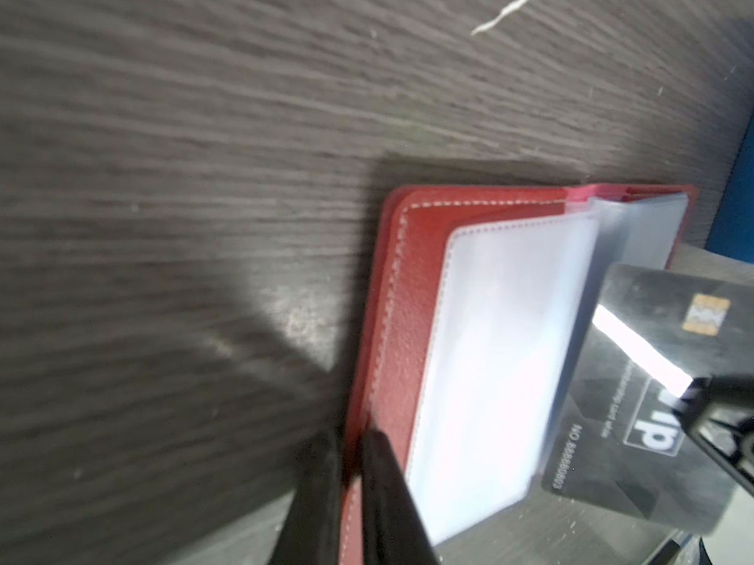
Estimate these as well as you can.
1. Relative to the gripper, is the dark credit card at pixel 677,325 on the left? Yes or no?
no
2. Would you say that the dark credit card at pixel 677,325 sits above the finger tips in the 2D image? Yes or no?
Yes.
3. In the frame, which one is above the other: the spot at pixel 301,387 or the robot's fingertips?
The spot at pixel 301,387.
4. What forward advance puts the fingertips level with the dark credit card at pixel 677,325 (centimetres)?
About 3.3 centimetres.
